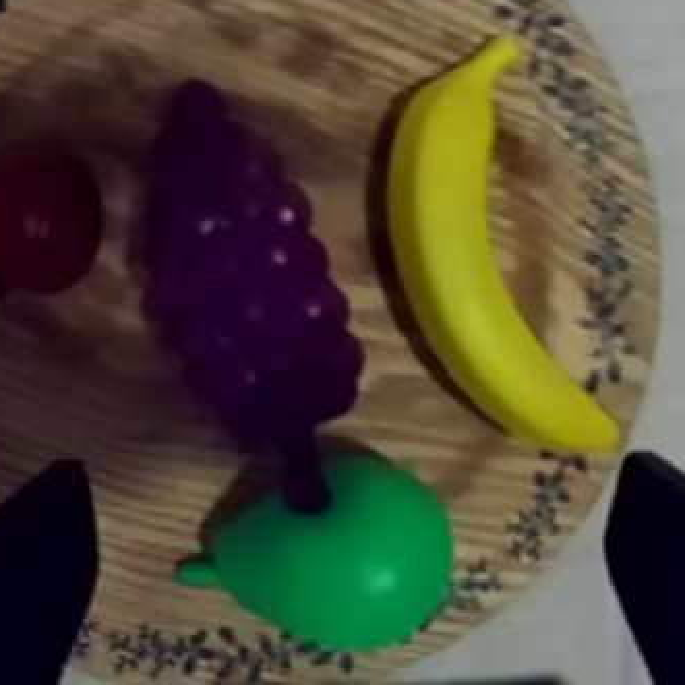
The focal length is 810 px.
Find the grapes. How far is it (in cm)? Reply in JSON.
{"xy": [241, 290], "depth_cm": 22.9}
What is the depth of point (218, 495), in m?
0.291
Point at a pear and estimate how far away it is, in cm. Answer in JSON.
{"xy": [336, 547], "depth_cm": 24.0}
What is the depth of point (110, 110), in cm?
27.1
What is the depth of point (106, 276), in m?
0.276
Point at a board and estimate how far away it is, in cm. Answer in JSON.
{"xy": [56, 404], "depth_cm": 27.7}
